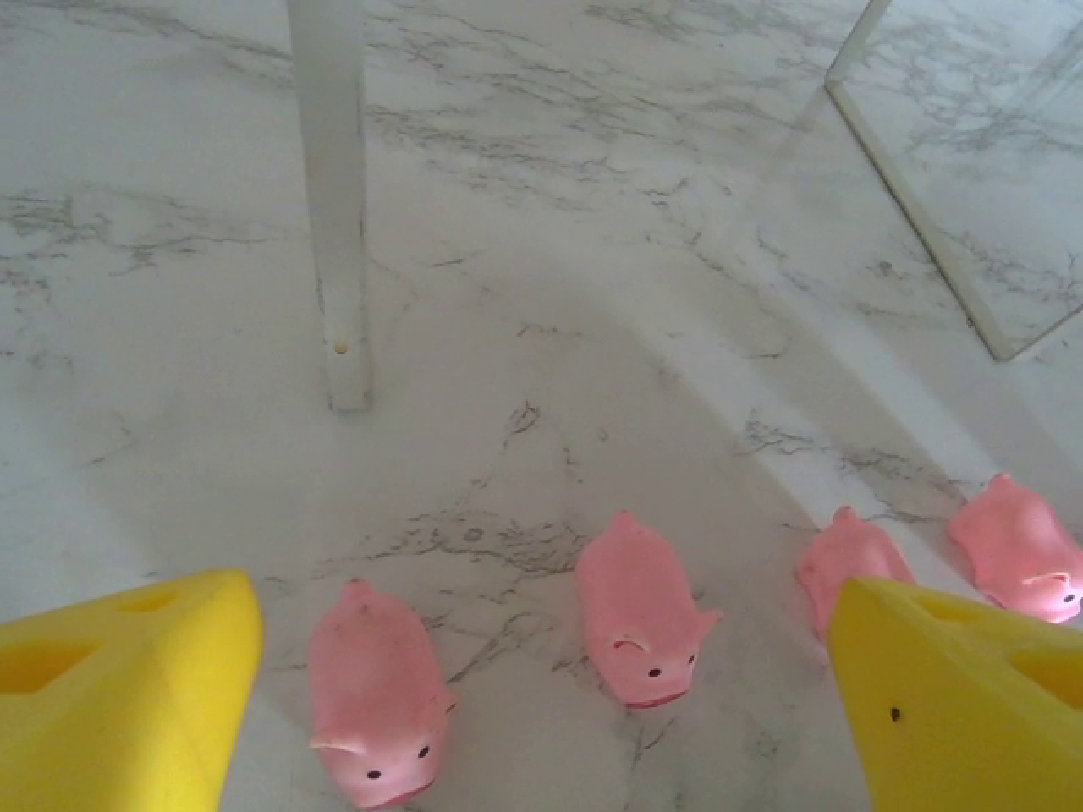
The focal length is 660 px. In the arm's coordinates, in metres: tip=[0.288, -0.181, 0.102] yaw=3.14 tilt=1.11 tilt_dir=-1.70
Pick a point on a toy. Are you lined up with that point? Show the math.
Toy: pixel (1024, 557)
Where the gripper would land, going straight down: (460, 708)
Gap right in the picture ≈ 0.175 m
Gap up in the picture ≈ 0.048 m
Picture right, in the arm's axes = (cos(yaw), sin(yaw)) = (cos(3.14), sin(3.14)) = (-1.000, 0.002)
Picture up, in the arm's axes = (-sin(yaw), cos(yaw)) = (-0.002, -1.000)
Move = gap right · picture right + gap up · picture up = 0.175 · (-1.000, 0.002) + 0.048 · (-0.002, -1.000) = (-0.175, -0.048) m
New position = tip + move = (0.288, -0.181) + (-0.175, -0.048) = (0.113, -0.229) m
Length of the move = √((-0.175)² + (-0.048)²) = 0.181 m
Lined up (within 0.02 m)? 0.181 ≥ 0.02, so no
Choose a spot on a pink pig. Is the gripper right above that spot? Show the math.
Pink pig: pixel (381, 701)
Where the gripper would land, going straight down: (460, 708)
Gap right in the picture ≈ -0.020 m
Gap up in the picture ≈ -0.003 m
Picture right, in the arm's axes = (cos(yaw), sin(yaw)) = (cos(3.14), sin(3.14)) = (-1.000, 0.002)
Picture up, in the arm's axes = (-sin(yaw), cos(yaw)) = (-0.002, -1.000)
Move = gap right · picture right + gap up · picture up = -0.020 · (-1.000, 0.002) + (-0.003) · (-0.002, -1.000) = (0.020, 0.003) m
New position = tip + move = (0.288, -0.181) + (0.020, 0.003) = (0.308, -0.178) m
Length of the move = √(0.020² + 0.003²) = 0.02022 m
Lined up (within 0.02 m)? 0.02022 ≥ 0.02, so no
